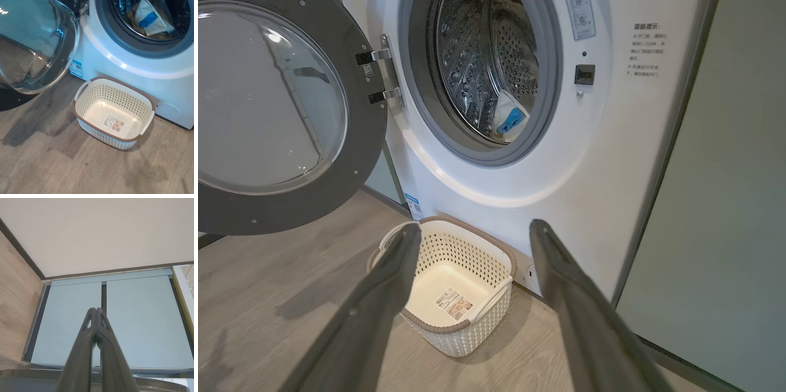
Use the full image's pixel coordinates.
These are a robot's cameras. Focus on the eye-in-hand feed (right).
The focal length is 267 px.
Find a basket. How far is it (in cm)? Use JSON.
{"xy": [466, 341], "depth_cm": 43.3}
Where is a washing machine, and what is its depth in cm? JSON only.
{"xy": [564, 179], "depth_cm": 37.2}
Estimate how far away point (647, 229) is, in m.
0.33
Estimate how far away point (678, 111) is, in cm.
24.4
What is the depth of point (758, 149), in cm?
21.8
